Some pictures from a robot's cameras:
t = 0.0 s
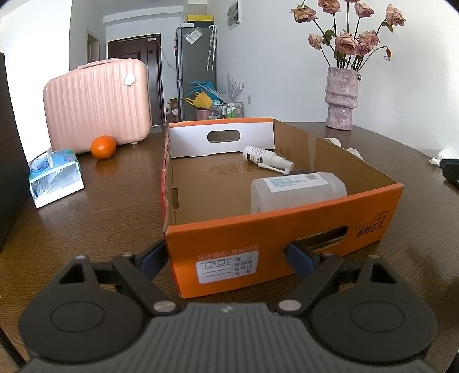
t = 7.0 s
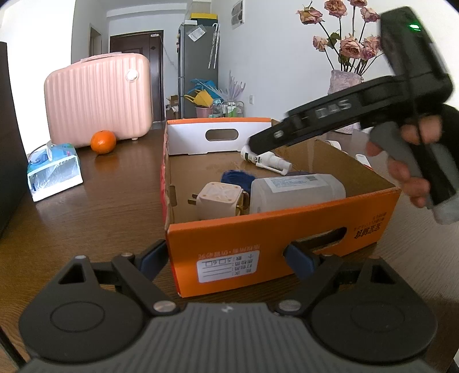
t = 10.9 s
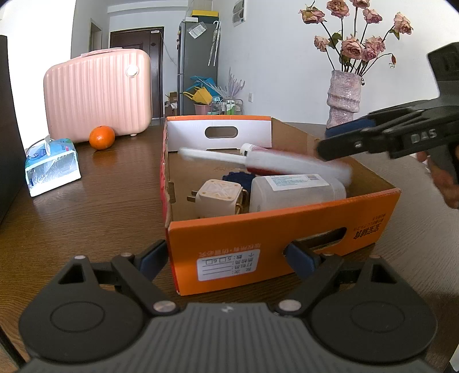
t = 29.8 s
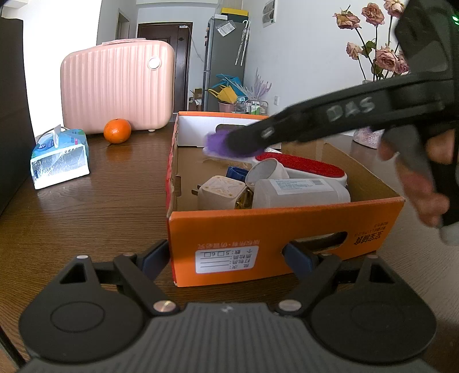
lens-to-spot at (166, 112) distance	485 millimeters
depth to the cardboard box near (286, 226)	131 millimeters
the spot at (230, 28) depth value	2361 millimeters
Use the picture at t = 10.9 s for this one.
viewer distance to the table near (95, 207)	242 millimeters
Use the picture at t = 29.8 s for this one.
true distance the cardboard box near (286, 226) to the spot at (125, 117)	478 millimeters
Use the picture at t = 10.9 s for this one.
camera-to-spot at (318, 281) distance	70 millimeters
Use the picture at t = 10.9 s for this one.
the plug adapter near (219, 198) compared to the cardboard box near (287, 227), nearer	the cardboard box
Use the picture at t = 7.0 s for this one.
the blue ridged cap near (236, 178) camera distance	276 millimeters
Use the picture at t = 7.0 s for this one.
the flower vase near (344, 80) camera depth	614 millimeters
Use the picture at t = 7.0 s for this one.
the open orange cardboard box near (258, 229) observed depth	127 millimeters
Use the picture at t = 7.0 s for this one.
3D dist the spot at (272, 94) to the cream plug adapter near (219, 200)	1646 millimeters
